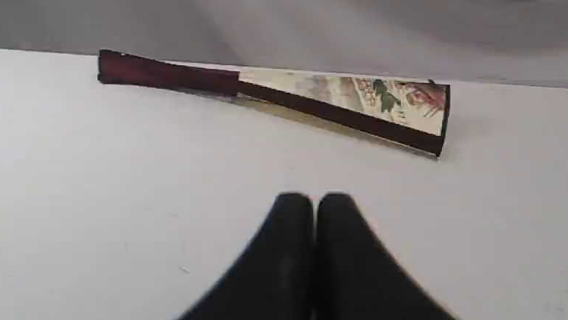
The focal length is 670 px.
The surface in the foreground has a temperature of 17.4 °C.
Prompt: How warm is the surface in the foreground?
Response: 17.4 °C

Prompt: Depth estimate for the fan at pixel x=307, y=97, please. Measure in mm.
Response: roughly 599 mm

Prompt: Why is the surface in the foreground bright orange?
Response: The surface isn't orange; it's white.

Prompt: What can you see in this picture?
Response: A folded hand fan with dark reddish-brown ends and a printed design lies on a white surface in front of a grey backdrop, with a dark gripper at the bottom.

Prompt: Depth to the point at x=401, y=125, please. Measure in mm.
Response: roughly 577 mm

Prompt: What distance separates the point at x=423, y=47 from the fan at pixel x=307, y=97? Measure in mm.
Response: roughly 1000 mm

